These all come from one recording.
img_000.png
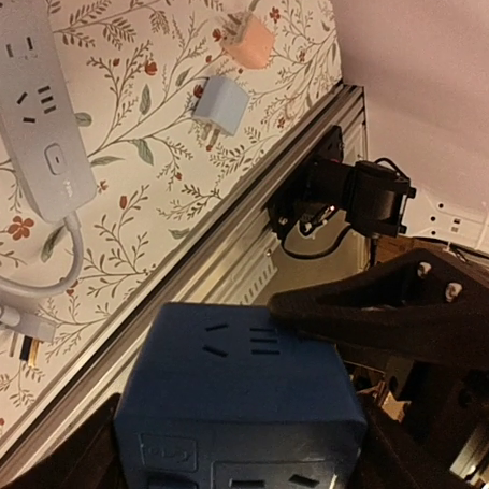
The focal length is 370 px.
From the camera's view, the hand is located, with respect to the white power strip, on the right.
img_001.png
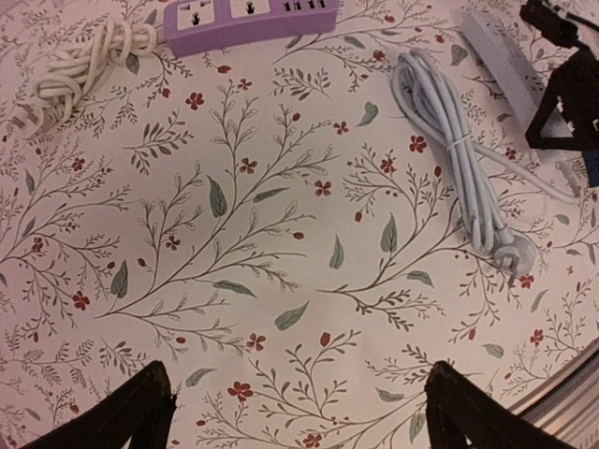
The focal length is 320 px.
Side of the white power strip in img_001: right.
